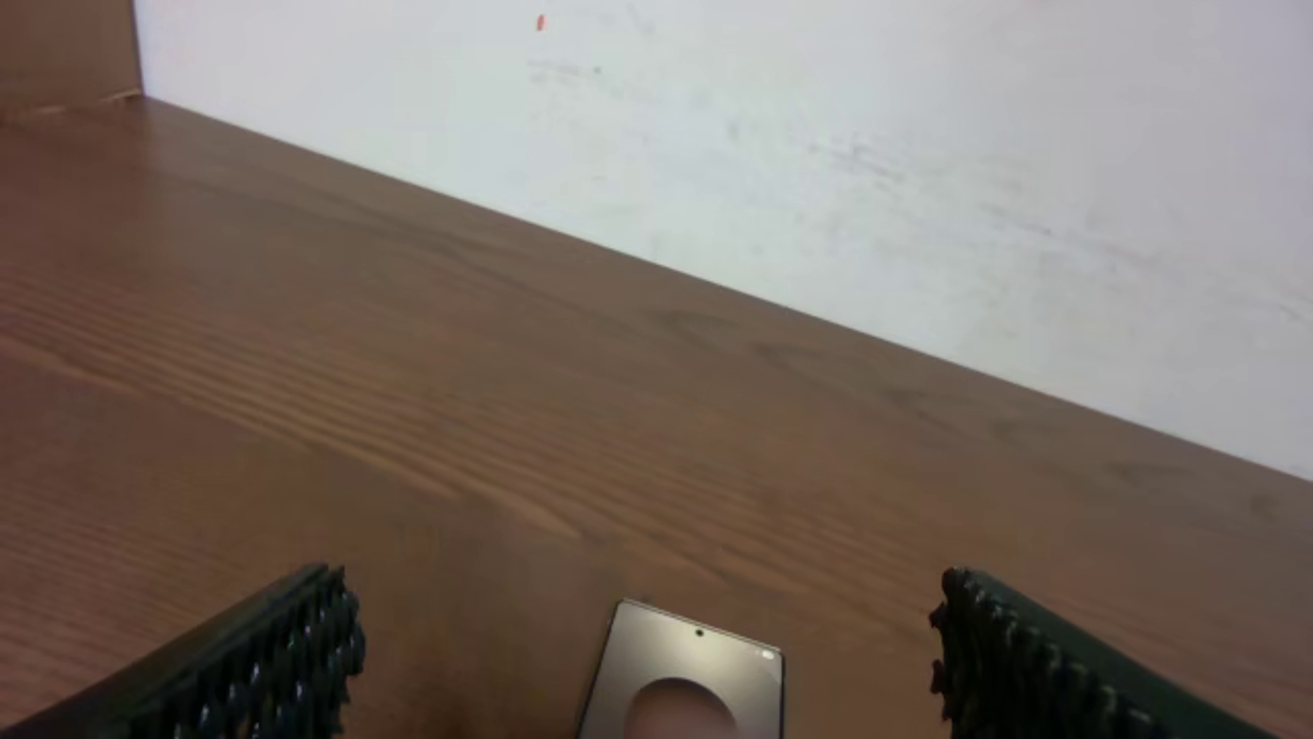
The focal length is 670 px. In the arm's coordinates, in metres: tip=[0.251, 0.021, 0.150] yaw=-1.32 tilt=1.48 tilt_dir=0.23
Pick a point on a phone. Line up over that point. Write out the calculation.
Phone: pixel (686, 678)
Going straight down, the gripper lands: below the picture
Offset right in the picture ≈ 0.055 m
Offset up in the picture ≈ 0.095 m
Picture right, in the arm's axes = (cos(yaw), sin(yaw)) = (cos(-1.32), sin(-1.32)) = (0.248, -0.969)
Picture up, in the arm's axes = (-sin(yaw), cos(yaw)) = (0.969, 0.248)
Move = offset right × picture right + offset up × picture up = 0.055 × (0.248, -0.969) + 0.095 × (0.969, 0.248) = (0.106, -0.030) m
Goal = tip + move = (0.251, 0.021) + (0.106, -0.030) = (0.357, -0.009) m
Distance to move = √(0.106² + (-0.030)²) = 0.110 m
Lined up to begin with (within 0.02 m)? 0.110 ≥ 0.02, so no
